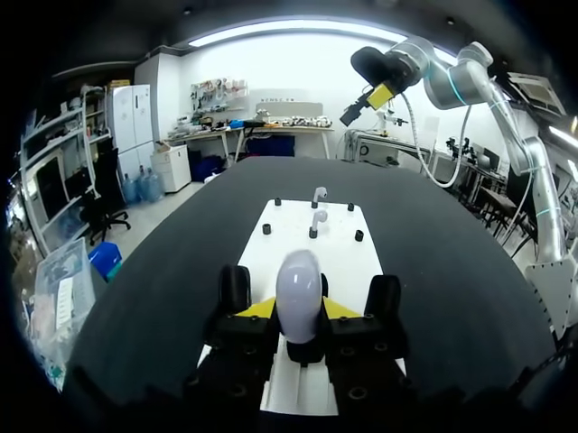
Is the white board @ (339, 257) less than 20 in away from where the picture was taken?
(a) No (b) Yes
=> (b)
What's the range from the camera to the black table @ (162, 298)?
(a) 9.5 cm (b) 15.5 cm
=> (b)
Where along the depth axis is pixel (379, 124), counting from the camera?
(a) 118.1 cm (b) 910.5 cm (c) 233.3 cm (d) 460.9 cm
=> (c)
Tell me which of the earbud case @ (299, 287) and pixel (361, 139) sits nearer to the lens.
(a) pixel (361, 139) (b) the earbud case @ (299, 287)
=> (b)
